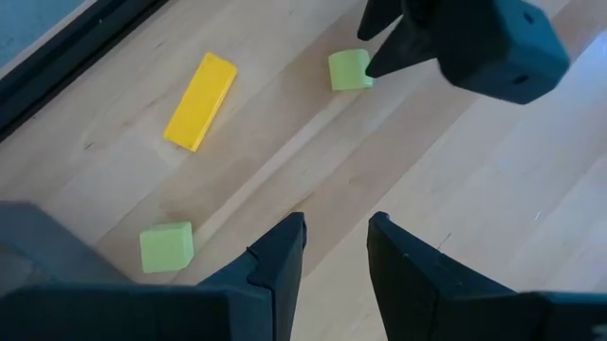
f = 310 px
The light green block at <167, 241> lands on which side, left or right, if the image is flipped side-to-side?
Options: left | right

right

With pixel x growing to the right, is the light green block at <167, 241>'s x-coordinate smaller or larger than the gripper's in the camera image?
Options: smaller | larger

smaller

